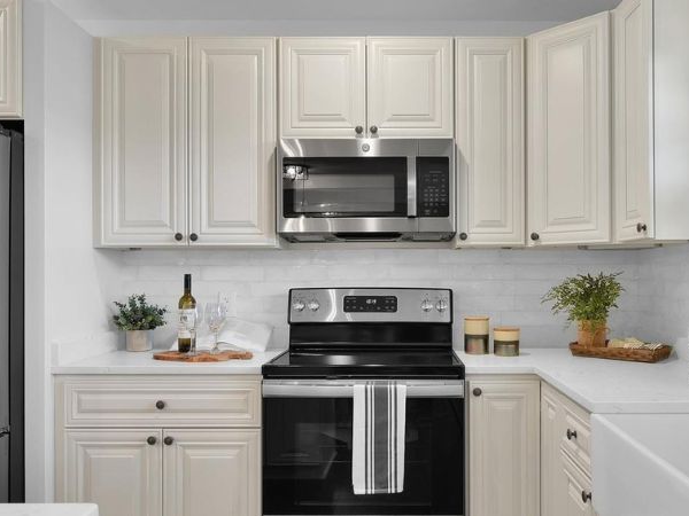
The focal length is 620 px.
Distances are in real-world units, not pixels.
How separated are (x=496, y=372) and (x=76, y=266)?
1.78 m

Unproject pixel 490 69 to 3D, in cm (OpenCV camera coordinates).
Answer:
(65, -83, 268)

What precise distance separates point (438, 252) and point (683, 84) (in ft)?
4.32

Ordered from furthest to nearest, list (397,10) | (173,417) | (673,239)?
(397,10) → (173,417) → (673,239)

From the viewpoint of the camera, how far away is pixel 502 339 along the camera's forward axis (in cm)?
259

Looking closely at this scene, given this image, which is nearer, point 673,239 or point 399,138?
point 673,239

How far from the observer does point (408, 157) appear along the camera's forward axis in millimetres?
2631

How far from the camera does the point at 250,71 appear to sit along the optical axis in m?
2.74

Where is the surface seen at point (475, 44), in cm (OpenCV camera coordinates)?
(58, -94, 269)

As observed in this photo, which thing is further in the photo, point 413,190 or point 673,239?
point 413,190

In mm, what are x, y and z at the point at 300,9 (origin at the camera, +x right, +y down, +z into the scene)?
(-205, -1175, 2927)

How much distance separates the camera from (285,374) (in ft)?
7.89

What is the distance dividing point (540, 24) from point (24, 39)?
2.26 meters

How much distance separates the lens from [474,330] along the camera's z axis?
2.71 metres

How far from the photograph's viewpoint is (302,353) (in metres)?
2.83

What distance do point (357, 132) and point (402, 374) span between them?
1.07 meters

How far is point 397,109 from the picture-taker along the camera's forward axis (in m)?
2.71

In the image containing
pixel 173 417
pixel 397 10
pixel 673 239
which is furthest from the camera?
pixel 397 10

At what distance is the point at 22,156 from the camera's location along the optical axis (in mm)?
2394

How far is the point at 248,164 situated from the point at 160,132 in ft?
1.37

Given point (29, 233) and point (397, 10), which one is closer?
point (29, 233)

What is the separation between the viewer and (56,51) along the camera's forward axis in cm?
247

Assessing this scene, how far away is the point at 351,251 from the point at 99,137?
1247mm
